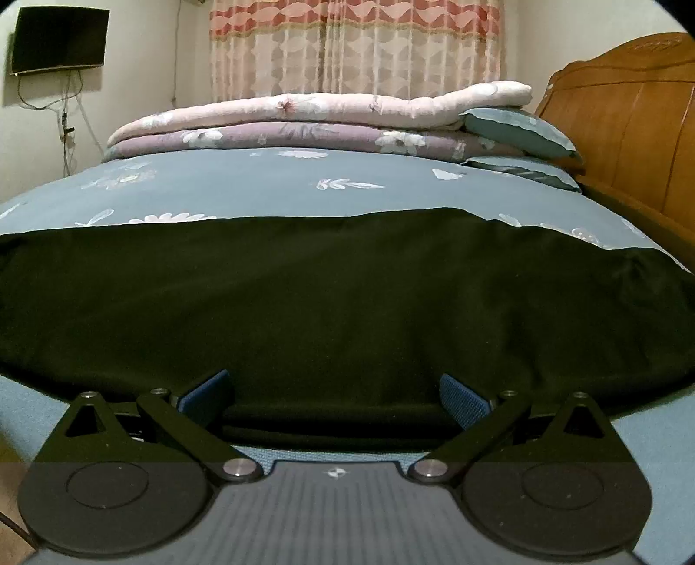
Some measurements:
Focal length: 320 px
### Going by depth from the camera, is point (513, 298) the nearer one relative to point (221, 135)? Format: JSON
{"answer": true}

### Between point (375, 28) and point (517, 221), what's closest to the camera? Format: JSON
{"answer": "point (517, 221)"}

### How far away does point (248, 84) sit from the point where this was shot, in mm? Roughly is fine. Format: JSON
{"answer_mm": 2270}

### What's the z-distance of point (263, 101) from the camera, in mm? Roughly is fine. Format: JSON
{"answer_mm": 1057}

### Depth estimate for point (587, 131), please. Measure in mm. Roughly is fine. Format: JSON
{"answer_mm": 763}

